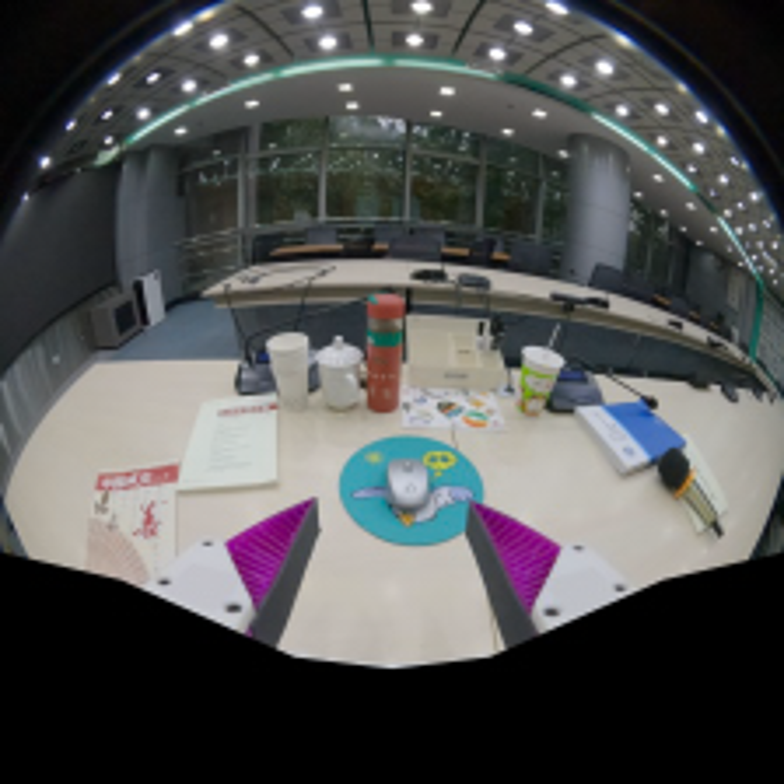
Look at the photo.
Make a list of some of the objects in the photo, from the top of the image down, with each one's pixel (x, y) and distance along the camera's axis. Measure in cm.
black microphone: [439, 274]; 169.5 cm
red thermos bottle: [383, 309]; 50.6 cm
beige box: [442, 351]; 71.3 cm
white lidded mug: [288, 351]; 52.2 cm
white lidded mug: [337, 365]; 54.2 cm
white paper cup: [540, 369]; 53.8 cm
black microphone: [250, 376]; 65.3 cm
sticker sheet: [421, 407]; 62.8 cm
blue and white book: [631, 435]; 51.5 cm
cream paper booklet: [232, 442]; 48.9 cm
silver computer mouse: [407, 477]; 42.0 cm
teal round mouse pad: [456, 481]; 45.6 cm

